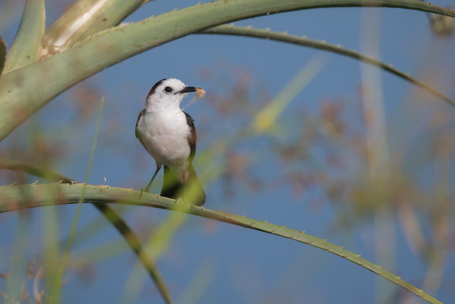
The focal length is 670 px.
Say the depth of the bird at pixel <171, 139>. I need it in m. A rough figure will do. approx. 0.66 meters
Say the depth of the spot at <32, 49>. I need it in m. A rough figure will do. approx. 0.44 meters
Say the depth of the spot at <138, 34>. I need it in m. A rough figure will do. approx. 0.43 meters
Say the depth of the spot at <87, 8>. I need it in m. A rough figure will do. approx. 0.45 meters
Say the depth of the spot at <59, 44>. I need it in m. A rough figure will do. approx. 0.45 meters
Could you tell me how far apart the spot at <87, 8> and the bird at pixel <171, 139> really are? I need it in m. A rough figure will do. approx. 0.23 meters
